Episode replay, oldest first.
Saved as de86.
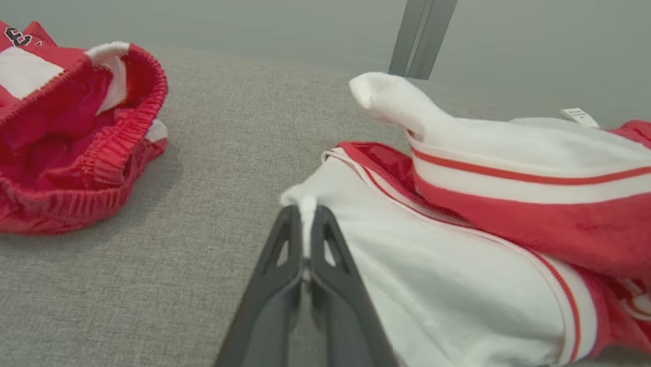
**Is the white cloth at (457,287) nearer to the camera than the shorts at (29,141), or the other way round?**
white cloth

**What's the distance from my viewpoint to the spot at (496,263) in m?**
0.143

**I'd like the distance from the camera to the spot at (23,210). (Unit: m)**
0.158

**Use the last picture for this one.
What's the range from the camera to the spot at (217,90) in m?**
0.313

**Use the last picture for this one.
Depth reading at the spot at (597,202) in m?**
0.156

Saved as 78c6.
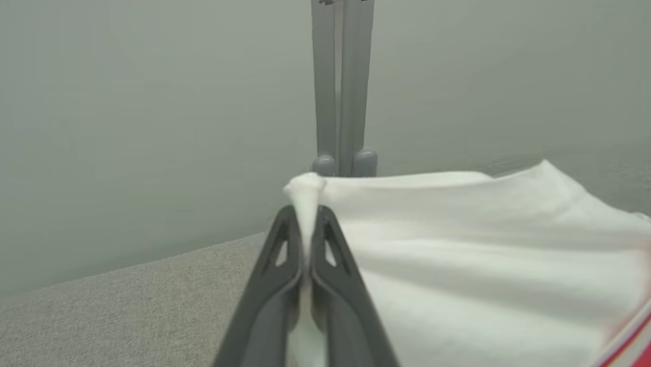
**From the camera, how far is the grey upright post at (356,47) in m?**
0.531

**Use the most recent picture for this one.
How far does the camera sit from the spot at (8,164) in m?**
0.464

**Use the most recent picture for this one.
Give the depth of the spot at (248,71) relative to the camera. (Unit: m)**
0.504

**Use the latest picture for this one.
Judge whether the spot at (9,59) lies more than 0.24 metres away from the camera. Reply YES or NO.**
YES

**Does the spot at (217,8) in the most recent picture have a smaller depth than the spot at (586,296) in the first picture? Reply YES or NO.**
NO

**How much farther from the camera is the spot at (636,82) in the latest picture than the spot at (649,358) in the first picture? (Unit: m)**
0.562

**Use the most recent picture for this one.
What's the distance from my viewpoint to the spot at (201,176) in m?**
0.571

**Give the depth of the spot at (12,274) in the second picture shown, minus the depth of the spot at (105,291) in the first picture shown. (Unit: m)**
0.396

